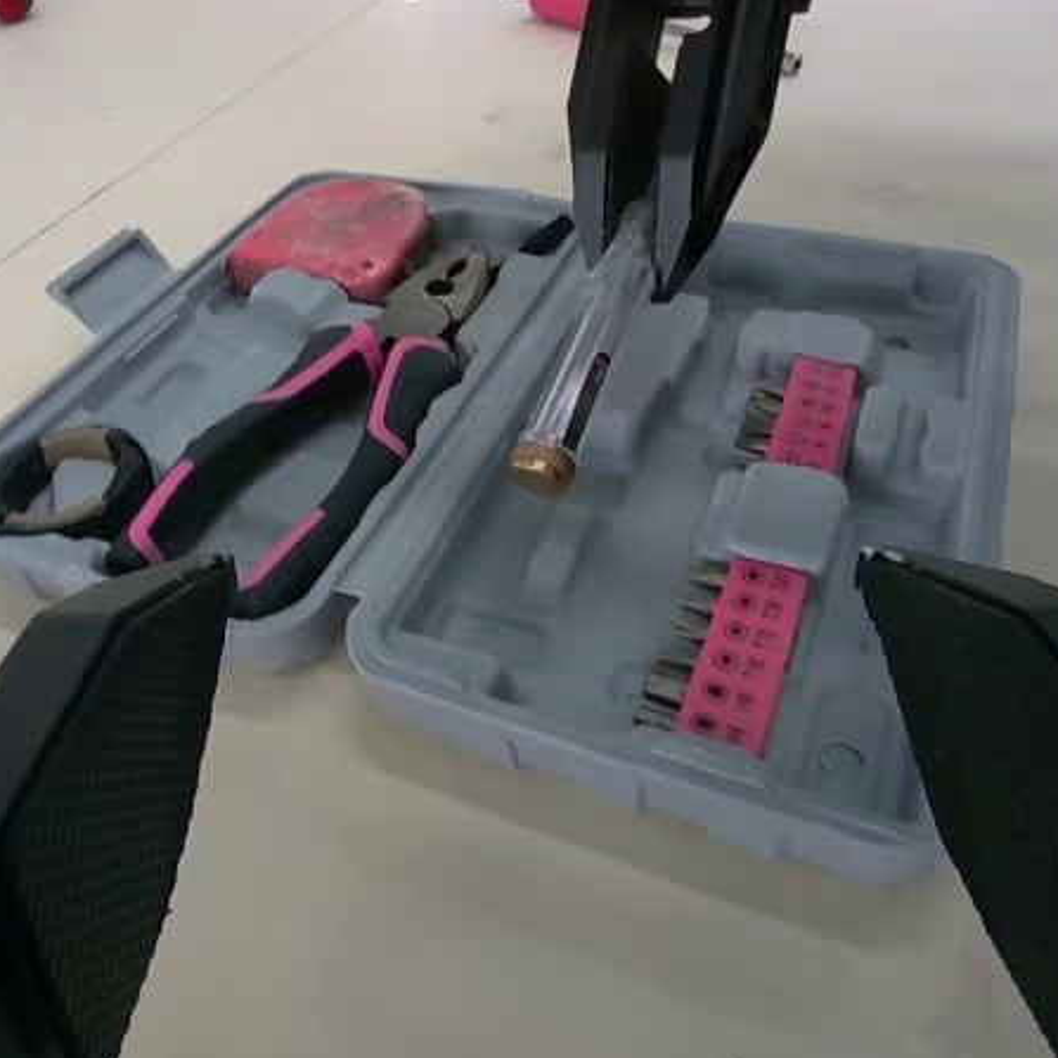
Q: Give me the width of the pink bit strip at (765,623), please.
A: 0.016 meters
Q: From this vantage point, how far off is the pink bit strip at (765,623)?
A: 0.183 meters
